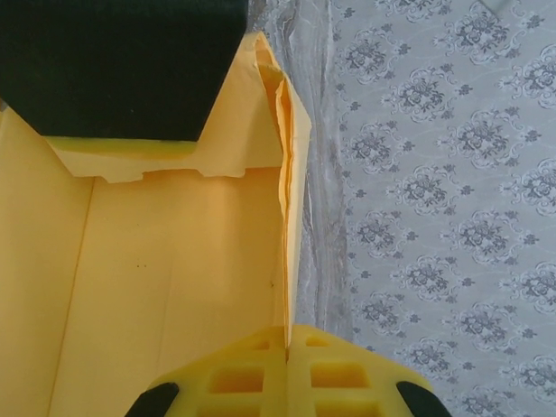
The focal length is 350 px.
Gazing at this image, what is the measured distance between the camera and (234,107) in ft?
0.357

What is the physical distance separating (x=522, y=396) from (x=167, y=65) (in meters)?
0.556

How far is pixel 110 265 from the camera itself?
0.138 metres

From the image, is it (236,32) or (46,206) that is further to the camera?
(46,206)

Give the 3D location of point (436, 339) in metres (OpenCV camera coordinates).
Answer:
(0.213, 0.177, 0.469)

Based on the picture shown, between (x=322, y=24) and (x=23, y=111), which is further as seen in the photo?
(x=322, y=24)

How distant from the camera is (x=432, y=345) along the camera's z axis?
47.2cm

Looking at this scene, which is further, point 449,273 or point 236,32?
point 449,273

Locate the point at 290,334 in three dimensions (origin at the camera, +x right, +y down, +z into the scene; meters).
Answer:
(0.003, 0.029, 0.080)

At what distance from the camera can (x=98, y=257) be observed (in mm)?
139

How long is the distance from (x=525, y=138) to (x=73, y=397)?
45.6cm

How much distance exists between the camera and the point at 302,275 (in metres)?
0.352

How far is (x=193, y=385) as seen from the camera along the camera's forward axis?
6.4 centimetres

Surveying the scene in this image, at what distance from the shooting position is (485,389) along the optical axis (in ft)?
1.481

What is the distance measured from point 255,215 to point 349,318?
38.9 centimetres

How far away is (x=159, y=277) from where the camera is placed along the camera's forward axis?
13.5 centimetres

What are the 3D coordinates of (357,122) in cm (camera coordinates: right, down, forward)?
(10.6, -11.4, 46.5)

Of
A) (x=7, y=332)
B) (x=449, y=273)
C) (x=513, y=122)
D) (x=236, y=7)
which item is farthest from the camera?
(x=449, y=273)

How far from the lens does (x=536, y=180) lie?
385 mm

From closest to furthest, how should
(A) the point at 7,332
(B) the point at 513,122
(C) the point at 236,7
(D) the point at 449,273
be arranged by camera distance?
(C) the point at 236,7
(A) the point at 7,332
(B) the point at 513,122
(D) the point at 449,273

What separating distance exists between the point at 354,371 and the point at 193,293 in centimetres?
7.8

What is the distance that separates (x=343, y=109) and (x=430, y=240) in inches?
8.11

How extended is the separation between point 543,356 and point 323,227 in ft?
1.017
